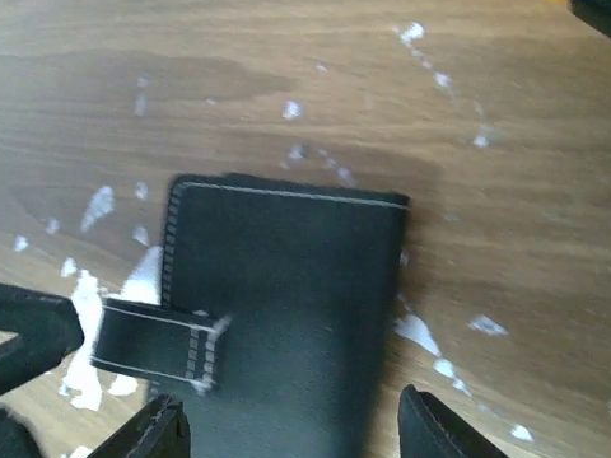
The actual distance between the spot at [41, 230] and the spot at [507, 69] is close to 23.2 cm.
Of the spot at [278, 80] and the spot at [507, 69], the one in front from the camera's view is the spot at [507, 69].
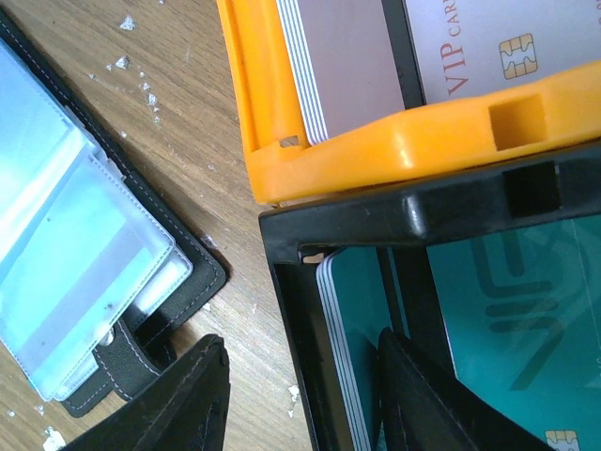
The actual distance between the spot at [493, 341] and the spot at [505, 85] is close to 8.5 cm.
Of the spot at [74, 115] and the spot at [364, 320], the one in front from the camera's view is the spot at [364, 320].
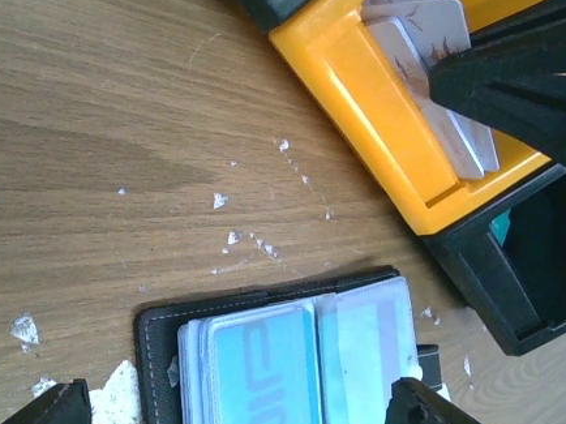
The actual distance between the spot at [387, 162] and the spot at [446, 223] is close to 4.7 cm.
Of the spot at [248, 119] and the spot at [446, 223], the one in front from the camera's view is the spot at [248, 119].
